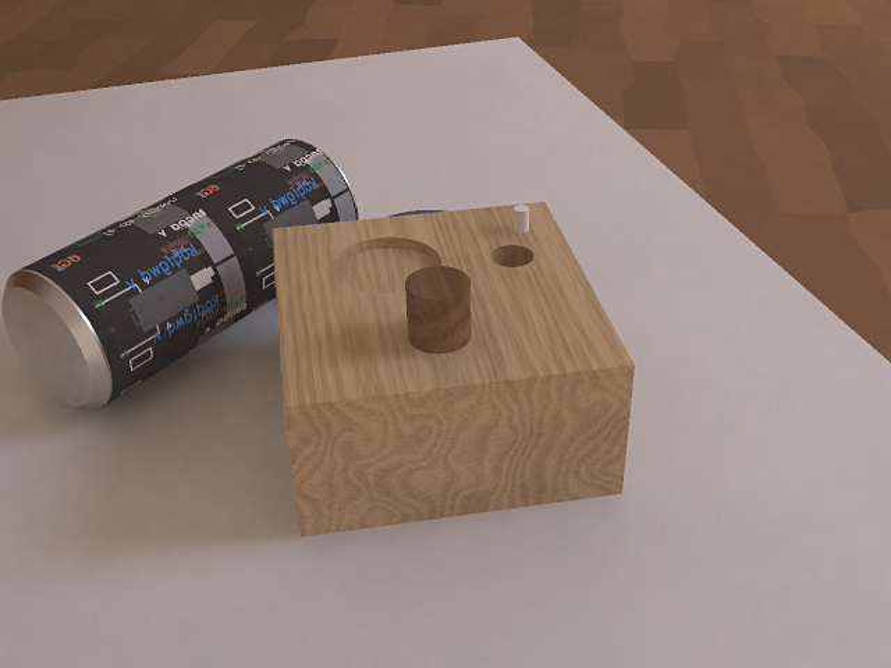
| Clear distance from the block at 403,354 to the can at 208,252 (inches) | 0.4 |
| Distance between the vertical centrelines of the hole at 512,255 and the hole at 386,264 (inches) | 1.6 |
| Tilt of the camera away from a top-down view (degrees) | 56 |
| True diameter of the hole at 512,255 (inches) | 0.6 |
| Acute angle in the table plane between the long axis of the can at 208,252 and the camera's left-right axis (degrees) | 54 |
